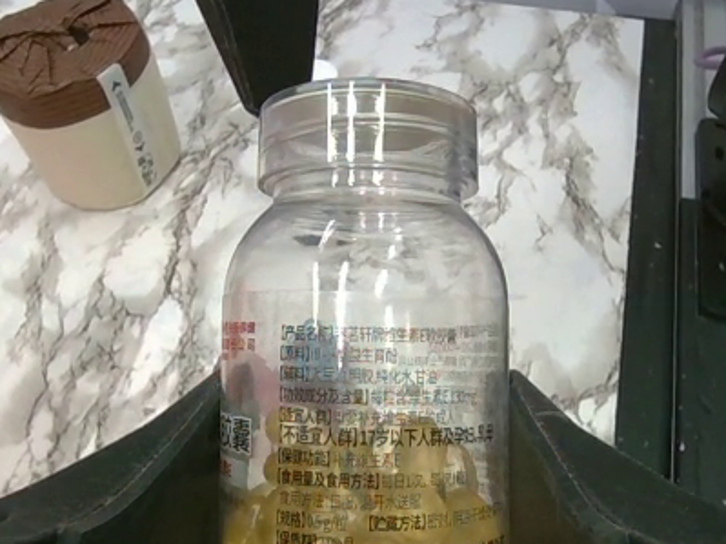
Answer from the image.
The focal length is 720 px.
<question>Estimate the brown-lidded cream jar's real width, not how big it looks in the image.
A. 7.1 cm
B. 10.5 cm</question>
<answer>B.</answer>
<question>Let me know the length of the brown-lidded cream jar.
A. 9.2 cm
B. 15.0 cm
C. 5.6 cm</question>
<answer>B.</answer>
